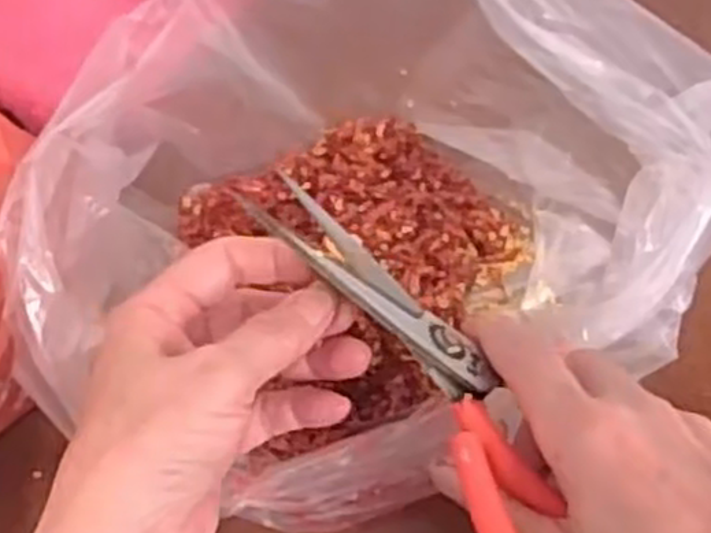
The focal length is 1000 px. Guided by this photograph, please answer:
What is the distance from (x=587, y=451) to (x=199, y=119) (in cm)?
20.8

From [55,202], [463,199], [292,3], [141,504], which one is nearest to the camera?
[141,504]

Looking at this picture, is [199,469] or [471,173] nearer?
[199,469]

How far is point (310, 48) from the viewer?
43.0cm

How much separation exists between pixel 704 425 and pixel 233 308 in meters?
0.166

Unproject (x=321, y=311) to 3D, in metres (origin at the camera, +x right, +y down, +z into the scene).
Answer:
(-0.012, 0.016, 0.347)

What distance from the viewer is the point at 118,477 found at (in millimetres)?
284

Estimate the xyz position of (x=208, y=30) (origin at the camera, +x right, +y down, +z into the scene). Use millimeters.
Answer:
(-57, -91, 392)

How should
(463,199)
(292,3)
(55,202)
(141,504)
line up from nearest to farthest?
(141,504)
(55,202)
(292,3)
(463,199)

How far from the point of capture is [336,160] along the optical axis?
1.491ft

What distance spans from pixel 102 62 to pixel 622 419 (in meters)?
0.218

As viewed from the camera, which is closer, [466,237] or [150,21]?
[150,21]

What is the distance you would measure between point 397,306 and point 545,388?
0.195 feet

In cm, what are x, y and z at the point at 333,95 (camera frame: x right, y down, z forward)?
(-1.0, -7.7, 45.7)

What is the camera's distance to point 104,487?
0.284 m

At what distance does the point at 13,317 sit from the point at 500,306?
20.3cm

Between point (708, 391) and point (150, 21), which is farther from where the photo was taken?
point (708, 391)

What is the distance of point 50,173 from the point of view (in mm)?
343

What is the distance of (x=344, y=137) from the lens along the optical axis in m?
0.462

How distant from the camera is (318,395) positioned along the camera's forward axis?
355 millimetres

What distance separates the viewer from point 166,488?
28.8 centimetres

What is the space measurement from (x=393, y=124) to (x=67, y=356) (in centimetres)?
19.9

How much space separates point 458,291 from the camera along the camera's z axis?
1.404 feet
